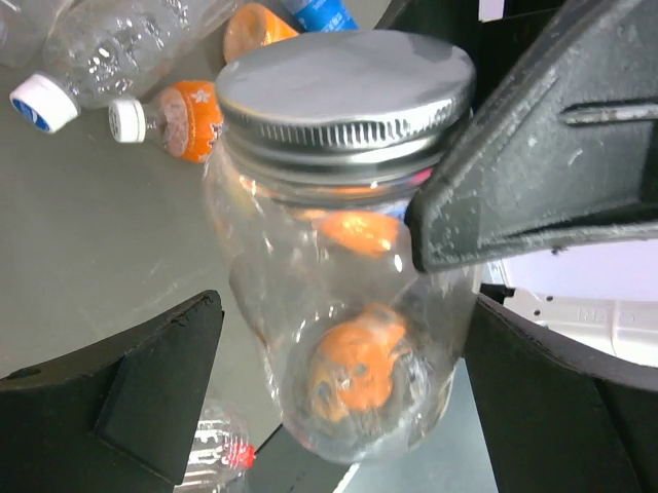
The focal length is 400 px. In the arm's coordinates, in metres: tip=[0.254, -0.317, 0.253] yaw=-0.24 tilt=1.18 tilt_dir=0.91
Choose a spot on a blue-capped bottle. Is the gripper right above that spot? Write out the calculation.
Blue-capped bottle: at (316, 14)
Where the gripper would land: (130, 300)
Offset right in the picture ≈ 0.137 m
Offset up in the picture ≈ 0.286 m
Picture right, in the arm's axes = (cos(yaw), sin(yaw)) = (cos(-0.24), sin(-0.24)) = (0.971, -0.238)
Picture up, in the arm's axes = (-sin(yaw), cos(yaw)) = (0.238, 0.971)
Move = offset right × picture right + offset up × picture up = 0.137 × (0.971, -0.238) + 0.286 × (0.238, 0.971) = (0.201, 0.245) m
Goal = tip + move = (0.254, -0.317) + (0.201, 0.245) = (0.455, -0.072) m
Length of the move = √(0.201² + 0.245²) = 0.317 m
Lined up (within 0.02 m)? 0.317 ≥ 0.02, so no
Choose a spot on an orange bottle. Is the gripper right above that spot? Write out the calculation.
Orange bottle: at (254, 28)
Where the gripper would land: (130, 300)
Offset right in the picture ≈ 0.068 m
Offset up in the picture ≈ 0.238 m
Picture right, in the arm's axes = (cos(yaw), sin(yaw)) = (cos(-0.24), sin(-0.24)) = (0.971, -0.238)
Picture up, in the arm's axes = (-sin(yaw), cos(yaw)) = (0.238, 0.971)
Move = offset right × picture right + offset up × picture up = 0.068 × (0.971, -0.238) + 0.238 × (0.238, 0.971) = (0.123, 0.215) m
Goal = tip + move = (0.254, -0.317) + (0.123, 0.215) = (0.377, -0.102) m
Length of the move = √(0.123² + 0.215²) = 0.248 m
Lined up (within 0.02 m)? 0.248 ≥ 0.02, so no
